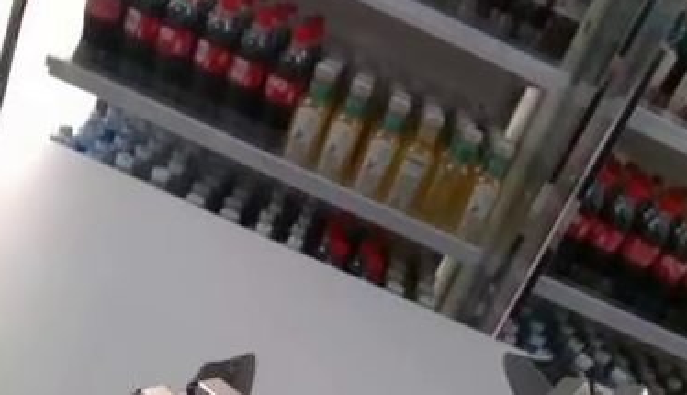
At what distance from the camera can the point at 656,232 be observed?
114.2 centimetres

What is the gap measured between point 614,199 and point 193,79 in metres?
0.82

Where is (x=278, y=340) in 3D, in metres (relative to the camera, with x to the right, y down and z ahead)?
(-0.051, 0.112, 0.472)

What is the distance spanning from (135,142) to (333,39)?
0.50 meters

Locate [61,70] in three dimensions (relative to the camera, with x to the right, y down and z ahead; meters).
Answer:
(-0.523, -0.234, 1.131)

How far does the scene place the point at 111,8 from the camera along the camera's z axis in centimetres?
110.2

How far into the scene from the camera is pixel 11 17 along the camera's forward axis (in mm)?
1027

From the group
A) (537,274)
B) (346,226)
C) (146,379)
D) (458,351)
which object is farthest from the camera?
(346,226)

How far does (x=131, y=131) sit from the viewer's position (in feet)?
4.29

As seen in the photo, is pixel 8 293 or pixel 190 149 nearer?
pixel 8 293

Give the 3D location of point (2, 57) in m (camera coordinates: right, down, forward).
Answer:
(-0.585, -0.239, 1.047)

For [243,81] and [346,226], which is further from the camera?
[346,226]

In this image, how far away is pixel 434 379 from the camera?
1.696 ft

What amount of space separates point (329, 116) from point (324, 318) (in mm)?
659

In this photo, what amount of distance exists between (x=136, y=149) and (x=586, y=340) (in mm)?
1046

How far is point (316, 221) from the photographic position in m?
1.32

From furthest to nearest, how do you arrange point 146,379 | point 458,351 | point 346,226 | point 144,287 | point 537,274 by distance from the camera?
point 346,226 → point 537,274 → point 458,351 → point 144,287 → point 146,379

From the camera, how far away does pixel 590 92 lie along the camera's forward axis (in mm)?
992

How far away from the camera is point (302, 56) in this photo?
1105 millimetres

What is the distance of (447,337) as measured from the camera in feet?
1.96

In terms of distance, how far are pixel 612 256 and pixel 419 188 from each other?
39.7cm

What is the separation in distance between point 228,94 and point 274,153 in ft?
0.45

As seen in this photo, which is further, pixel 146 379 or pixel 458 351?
pixel 458 351
